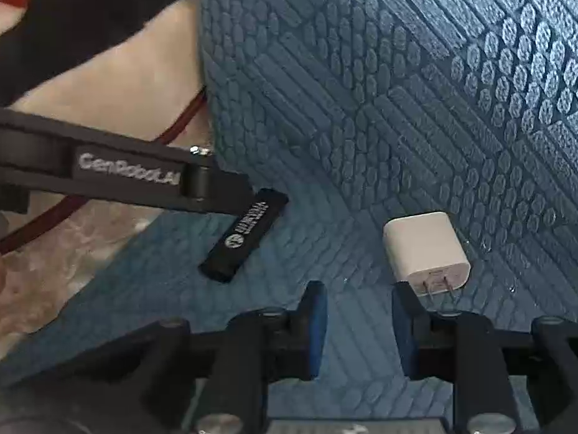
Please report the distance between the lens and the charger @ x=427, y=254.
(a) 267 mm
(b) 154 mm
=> a
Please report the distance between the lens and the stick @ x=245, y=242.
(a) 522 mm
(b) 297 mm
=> b
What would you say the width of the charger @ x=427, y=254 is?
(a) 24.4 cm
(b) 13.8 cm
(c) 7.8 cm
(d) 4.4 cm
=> d
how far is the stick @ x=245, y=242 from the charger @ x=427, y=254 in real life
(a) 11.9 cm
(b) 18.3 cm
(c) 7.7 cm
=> a
